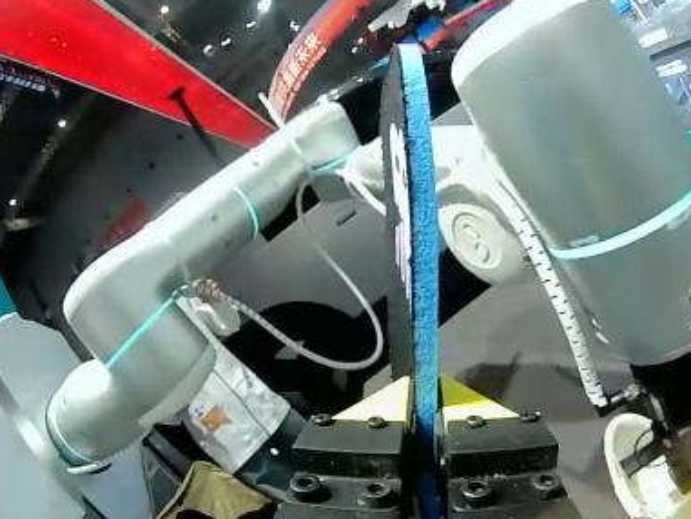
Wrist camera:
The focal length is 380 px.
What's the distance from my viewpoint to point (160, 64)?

202 in

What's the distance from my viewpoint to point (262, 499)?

70 in

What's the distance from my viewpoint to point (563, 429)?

17 in

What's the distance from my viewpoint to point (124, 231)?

239 in

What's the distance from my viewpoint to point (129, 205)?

239 in

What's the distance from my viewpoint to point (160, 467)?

75 in

